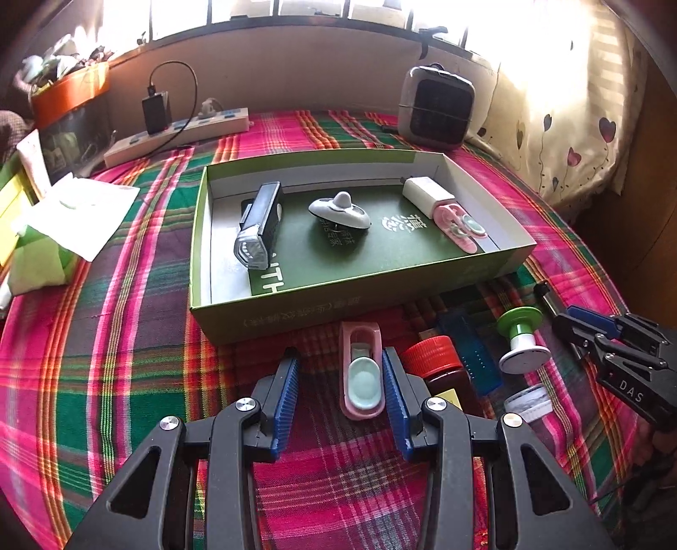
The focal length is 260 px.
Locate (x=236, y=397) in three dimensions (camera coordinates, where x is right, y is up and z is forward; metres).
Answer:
(-0.049, -0.054, 0.112)

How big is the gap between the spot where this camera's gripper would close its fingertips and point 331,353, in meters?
0.004

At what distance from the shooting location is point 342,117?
0.412 meters

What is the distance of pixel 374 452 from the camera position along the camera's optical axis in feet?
0.338

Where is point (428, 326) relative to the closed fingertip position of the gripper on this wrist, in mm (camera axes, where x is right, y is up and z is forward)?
(55, 11, 19)

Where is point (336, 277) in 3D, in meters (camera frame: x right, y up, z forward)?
(-0.001, 0.006, 0.162)

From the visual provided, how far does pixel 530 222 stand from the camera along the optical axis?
25.7cm

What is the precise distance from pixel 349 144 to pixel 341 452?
33.9 cm

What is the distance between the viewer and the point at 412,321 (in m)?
0.151

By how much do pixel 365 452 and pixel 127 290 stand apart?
182mm

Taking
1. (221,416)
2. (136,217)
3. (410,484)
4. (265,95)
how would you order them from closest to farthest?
(221,416) → (410,484) → (136,217) → (265,95)

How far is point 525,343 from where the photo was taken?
4.70 inches

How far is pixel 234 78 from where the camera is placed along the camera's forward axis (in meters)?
0.370

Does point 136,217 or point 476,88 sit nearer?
point 136,217

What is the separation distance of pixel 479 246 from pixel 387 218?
85 mm

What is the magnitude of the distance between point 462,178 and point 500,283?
0.118m

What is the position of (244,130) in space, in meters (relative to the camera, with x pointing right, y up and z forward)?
(-0.143, 0.241, 0.328)

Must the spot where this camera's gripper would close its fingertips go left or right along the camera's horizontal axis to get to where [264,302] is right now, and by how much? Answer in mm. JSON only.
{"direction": "left", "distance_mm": 31}

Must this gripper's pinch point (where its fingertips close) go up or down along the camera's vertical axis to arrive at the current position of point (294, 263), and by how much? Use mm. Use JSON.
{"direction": "up", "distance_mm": 50}

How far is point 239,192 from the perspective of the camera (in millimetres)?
208

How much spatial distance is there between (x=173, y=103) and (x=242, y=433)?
2.023 ft

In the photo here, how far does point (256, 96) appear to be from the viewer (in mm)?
412

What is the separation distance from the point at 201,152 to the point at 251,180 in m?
0.150

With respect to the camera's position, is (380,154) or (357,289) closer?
(357,289)

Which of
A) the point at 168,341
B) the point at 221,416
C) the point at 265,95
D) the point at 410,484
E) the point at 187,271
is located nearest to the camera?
the point at 221,416

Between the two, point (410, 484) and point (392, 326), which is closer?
point (410, 484)

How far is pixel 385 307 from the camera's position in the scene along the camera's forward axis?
0.151 m
